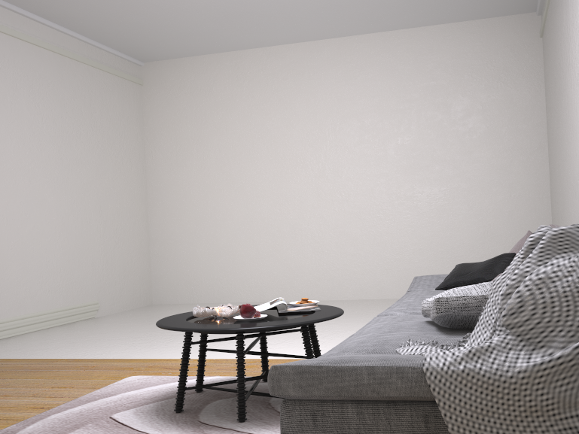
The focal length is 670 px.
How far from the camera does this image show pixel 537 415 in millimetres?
1557

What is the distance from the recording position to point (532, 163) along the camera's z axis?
24.5 feet

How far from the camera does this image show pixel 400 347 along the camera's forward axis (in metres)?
2.19

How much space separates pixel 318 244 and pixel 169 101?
9.02 ft

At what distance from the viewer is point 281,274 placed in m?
8.38

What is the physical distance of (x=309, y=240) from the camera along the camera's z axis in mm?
8272

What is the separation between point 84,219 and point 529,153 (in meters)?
5.09

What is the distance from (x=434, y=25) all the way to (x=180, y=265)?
4389 millimetres

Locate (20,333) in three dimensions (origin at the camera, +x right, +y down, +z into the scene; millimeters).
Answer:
(-2580, 1124, 6533)

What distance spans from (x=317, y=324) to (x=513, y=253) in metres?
2.53

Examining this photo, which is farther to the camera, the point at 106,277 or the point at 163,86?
the point at 163,86

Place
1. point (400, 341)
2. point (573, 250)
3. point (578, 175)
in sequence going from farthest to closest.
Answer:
point (578, 175) > point (400, 341) > point (573, 250)

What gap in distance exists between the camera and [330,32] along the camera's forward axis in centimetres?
796

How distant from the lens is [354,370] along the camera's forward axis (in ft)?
5.64

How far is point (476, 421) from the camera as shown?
62.8 inches

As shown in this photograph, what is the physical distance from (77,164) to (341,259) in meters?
3.25

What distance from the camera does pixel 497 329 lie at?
1.85 metres

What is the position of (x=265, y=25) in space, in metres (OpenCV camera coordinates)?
(-0.27, -2.16, 7.61)

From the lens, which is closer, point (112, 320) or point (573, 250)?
point (573, 250)

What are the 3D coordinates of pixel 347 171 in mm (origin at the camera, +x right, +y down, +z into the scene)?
(709, -551, 8131)

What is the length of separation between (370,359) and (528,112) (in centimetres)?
645

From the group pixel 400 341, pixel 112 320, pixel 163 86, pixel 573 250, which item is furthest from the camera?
pixel 163 86
